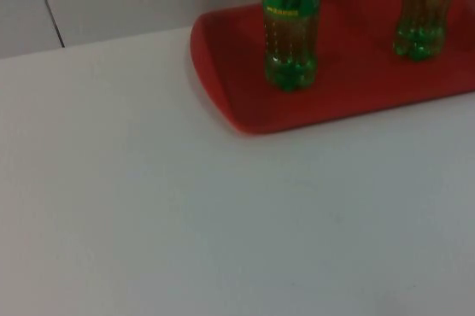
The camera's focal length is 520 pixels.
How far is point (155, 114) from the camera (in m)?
0.609
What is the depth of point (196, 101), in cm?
62.3
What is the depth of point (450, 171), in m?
0.541
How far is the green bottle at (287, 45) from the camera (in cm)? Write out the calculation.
Physical size ≈ 5.6 cm
Opposite edges: (266, 45), (315, 45)
Size in the image = 315 − 266 = 49 px
Distance = focal length × physical size ÷ size in the image = 520 × 5.6 ÷ 49 = 59.4 cm
